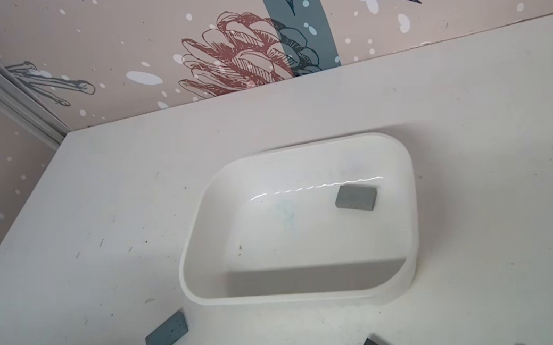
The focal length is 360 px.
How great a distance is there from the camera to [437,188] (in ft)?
1.24

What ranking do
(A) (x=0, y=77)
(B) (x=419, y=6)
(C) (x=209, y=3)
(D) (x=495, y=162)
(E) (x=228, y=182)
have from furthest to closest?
(A) (x=0, y=77), (C) (x=209, y=3), (B) (x=419, y=6), (E) (x=228, y=182), (D) (x=495, y=162)

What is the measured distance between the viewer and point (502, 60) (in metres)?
0.43

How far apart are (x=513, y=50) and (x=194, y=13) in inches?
18.61

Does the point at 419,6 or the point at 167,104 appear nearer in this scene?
the point at 419,6

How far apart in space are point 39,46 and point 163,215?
1.237 feet

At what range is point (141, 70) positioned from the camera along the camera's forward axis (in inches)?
27.19

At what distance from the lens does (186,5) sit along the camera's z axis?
1.893 ft

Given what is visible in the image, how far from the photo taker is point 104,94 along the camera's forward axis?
2.462 feet

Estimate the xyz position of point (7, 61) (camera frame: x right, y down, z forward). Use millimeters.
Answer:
(-472, -187, 716)

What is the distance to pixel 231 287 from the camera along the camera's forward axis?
1.409ft

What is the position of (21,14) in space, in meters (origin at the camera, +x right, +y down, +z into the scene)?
(-0.400, -0.236, 0.634)

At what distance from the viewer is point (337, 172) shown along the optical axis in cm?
42.8

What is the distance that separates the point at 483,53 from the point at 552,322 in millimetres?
330

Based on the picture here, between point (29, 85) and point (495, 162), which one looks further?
point (29, 85)

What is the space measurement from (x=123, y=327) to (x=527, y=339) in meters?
0.44

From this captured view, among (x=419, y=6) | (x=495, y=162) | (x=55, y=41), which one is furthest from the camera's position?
(x=55, y=41)

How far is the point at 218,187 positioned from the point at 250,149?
4.53 inches

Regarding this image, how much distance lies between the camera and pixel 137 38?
2.093ft

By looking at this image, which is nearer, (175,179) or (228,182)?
(228,182)

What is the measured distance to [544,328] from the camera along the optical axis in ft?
0.89

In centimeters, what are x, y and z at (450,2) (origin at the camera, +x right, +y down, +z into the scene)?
(25.6, -23.3, 48.9)

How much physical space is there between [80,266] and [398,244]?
0.46 m
